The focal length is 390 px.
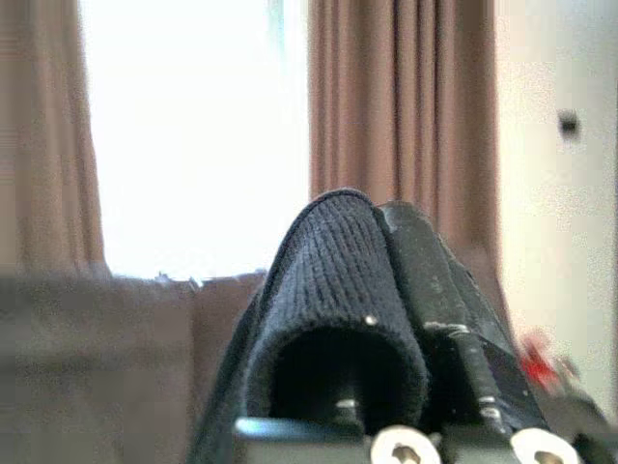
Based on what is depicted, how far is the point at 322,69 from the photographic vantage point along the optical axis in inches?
46.46

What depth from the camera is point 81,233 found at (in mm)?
1078

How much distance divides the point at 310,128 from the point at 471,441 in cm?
118.5

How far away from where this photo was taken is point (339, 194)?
81 millimetres

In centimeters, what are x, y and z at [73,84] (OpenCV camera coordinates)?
(-62.7, -38.0, 104.6)

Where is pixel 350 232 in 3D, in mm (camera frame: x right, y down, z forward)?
(7, 1, 67)

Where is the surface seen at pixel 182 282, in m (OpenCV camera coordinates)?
(-0.297, 0.133, 0.923)

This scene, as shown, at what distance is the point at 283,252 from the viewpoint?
0.072m

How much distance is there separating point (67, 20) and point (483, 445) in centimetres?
131.1

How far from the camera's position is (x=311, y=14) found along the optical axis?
3.752 ft

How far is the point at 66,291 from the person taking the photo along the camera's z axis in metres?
0.859

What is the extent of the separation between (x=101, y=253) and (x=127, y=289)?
0.902 ft

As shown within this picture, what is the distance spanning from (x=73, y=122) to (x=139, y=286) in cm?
50.8

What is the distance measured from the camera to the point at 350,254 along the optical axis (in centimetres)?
6.3

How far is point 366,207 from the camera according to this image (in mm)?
79

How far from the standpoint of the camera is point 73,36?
104.1 centimetres
